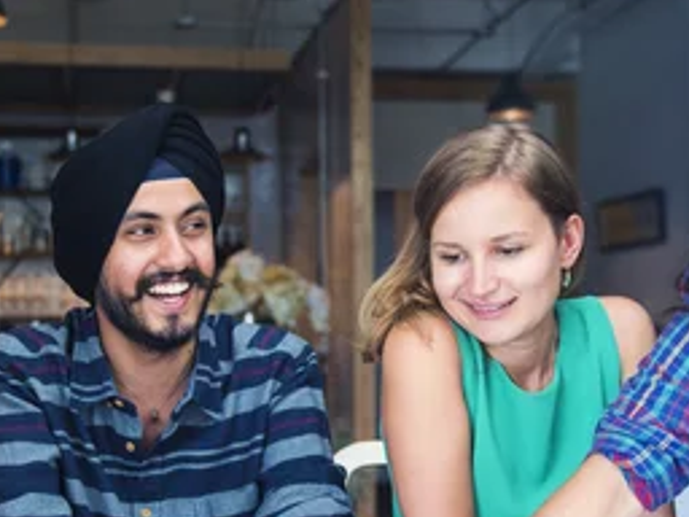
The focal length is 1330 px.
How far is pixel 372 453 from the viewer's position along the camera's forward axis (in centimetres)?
235

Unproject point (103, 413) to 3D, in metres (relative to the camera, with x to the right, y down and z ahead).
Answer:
(-0.31, 0.20, 1.70)

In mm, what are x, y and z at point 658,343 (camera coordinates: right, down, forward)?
(363, 99, 1552)

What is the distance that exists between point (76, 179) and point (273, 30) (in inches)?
223

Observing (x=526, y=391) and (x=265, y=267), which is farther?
(x=265, y=267)

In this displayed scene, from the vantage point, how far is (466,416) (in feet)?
5.78

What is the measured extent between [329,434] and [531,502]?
282mm

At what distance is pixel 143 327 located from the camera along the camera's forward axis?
169 centimetres

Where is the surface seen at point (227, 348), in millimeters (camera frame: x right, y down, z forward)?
(-157, 121, 1778)

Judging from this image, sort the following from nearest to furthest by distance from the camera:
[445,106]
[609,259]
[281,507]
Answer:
[281,507] < [609,259] < [445,106]

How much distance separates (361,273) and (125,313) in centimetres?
414

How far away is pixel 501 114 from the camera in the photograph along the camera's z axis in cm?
714

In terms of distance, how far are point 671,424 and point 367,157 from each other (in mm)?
4548

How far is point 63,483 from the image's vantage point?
1.65 metres

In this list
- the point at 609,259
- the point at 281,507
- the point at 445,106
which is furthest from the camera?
the point at 445,106

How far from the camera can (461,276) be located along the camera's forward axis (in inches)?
69.9

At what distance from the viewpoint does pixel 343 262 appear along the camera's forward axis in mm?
6140

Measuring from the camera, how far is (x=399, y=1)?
6.96 meters

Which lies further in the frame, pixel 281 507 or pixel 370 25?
pixel 370 25

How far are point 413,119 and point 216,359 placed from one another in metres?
4.87

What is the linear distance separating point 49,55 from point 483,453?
220 inches

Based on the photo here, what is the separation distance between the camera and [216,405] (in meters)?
1.72
